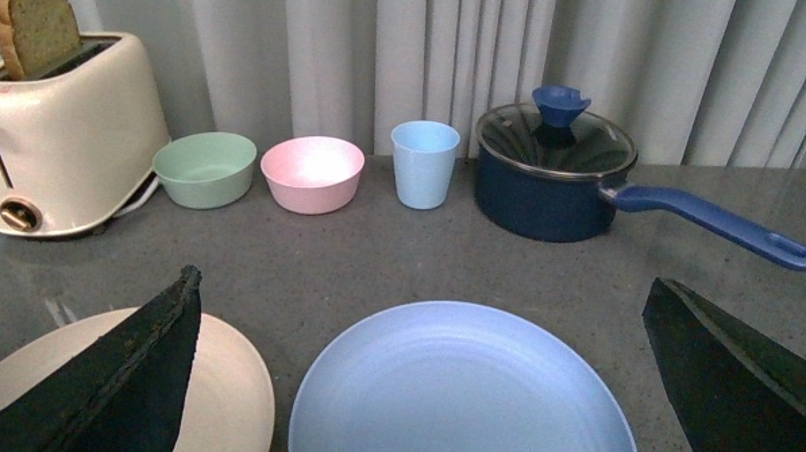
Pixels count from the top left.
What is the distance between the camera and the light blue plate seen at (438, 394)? 16 inches
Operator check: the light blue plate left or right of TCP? right
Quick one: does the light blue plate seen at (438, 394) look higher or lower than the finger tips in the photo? lower
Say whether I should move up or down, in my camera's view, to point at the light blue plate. down
